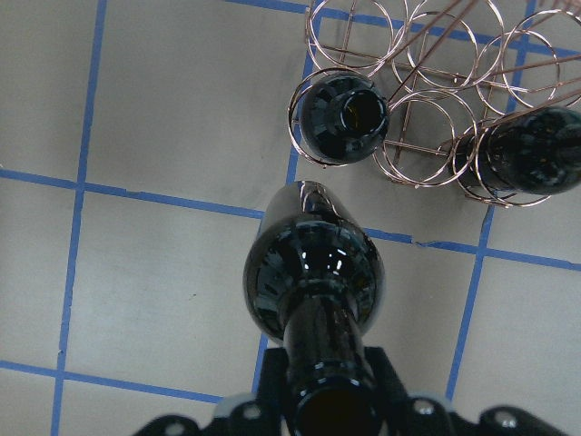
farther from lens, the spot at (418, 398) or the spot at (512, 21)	spot at (512, 21)
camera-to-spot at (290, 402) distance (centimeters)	11.8
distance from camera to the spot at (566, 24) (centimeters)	47.1
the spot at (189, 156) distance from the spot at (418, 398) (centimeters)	42.4
